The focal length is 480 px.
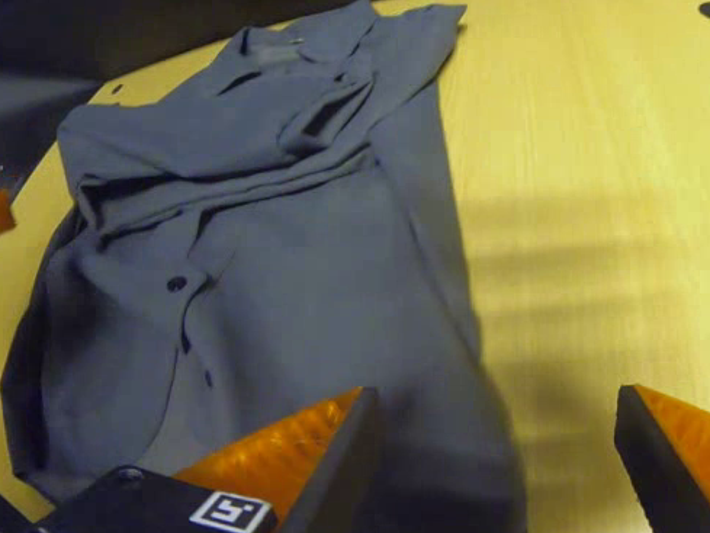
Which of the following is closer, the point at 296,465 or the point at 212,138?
the point at 296,465

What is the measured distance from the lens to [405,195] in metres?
0.264

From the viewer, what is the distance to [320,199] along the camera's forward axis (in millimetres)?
317

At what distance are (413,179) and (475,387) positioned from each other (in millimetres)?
144

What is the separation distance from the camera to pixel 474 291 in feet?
0.791

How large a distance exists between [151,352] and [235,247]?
10.5 cm

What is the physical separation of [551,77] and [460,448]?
12.35 inches

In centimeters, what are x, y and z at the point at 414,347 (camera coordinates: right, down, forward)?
(2.7, 4.5, 22.4)

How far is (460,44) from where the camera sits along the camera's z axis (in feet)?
1.288

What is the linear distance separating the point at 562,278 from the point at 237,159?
0.243 meters

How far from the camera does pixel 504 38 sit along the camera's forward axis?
374mm

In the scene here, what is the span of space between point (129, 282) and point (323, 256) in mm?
130

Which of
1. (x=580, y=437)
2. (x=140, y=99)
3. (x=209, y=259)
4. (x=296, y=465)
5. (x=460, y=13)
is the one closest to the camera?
(x=296, y=465)

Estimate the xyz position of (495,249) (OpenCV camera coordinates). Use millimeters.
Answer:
(78, -10, 250)

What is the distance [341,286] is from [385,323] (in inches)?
1.56

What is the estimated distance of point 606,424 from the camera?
173 mm

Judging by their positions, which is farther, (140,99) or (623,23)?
(140,99)

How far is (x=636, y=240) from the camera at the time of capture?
215mm

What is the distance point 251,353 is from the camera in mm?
254

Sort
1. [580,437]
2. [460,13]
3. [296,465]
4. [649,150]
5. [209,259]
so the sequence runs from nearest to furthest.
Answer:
[296,465] < [580,437] < [649,150] < [209,259] < [460,13]

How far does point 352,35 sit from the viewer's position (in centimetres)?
44.9

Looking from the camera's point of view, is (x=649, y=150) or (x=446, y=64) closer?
(x=649, y=150)

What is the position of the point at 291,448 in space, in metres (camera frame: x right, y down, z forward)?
(-0.020, 0.055, 0.118)
